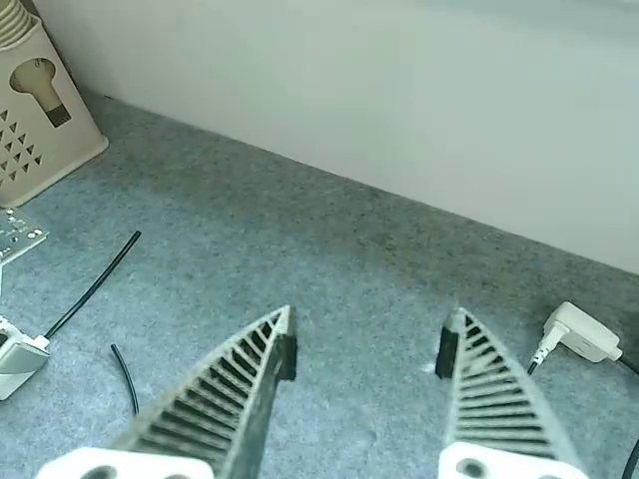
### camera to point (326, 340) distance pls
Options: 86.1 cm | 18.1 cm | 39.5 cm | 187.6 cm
39.5 cm

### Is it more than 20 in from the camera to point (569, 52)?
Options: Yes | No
No

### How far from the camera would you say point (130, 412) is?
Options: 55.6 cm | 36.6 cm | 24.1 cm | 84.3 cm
36.6 cm

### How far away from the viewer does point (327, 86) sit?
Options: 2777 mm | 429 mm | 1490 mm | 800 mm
429 mm

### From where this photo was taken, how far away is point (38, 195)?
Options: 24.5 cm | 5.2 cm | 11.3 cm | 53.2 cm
53.2 cm

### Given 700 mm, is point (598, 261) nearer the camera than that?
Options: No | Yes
Yes

